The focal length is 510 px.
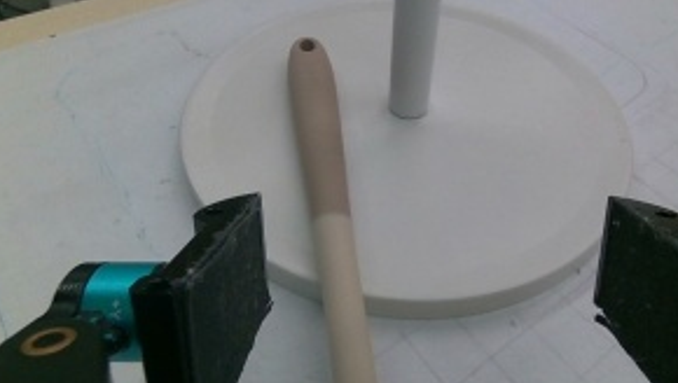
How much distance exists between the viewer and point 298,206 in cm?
20.4

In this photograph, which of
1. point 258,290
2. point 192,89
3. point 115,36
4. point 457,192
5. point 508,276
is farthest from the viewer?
point 115,36

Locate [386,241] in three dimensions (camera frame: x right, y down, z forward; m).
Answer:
(0.019, 0.019, 0.191)

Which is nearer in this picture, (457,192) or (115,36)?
(457,192)

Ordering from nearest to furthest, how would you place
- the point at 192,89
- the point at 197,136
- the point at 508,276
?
1. the point at 508,276
2. the point at 197,136
3. the point at 192,89

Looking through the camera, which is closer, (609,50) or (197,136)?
(197,136)

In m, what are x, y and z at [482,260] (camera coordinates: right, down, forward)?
(0.053, 0.026, 0.184)

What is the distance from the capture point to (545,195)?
20.5 centimetres

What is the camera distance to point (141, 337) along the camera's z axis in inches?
2.87

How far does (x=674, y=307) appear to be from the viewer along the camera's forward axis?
0.254 feet

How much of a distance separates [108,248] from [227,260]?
138 mm

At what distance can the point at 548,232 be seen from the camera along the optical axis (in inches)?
7.54

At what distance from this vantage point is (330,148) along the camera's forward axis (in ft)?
0.70

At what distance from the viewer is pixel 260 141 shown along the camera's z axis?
0.23m

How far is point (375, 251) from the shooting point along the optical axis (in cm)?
18.9

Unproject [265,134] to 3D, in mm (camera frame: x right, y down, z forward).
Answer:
(-32, -26, 233)

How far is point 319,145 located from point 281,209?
3.1 centimetres

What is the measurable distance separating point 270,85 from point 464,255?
131 millimetres

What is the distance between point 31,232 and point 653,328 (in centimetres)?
21.8

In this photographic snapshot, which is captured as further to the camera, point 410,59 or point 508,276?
point 410,59

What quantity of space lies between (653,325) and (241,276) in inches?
2.88

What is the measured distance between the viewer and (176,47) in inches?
11.69
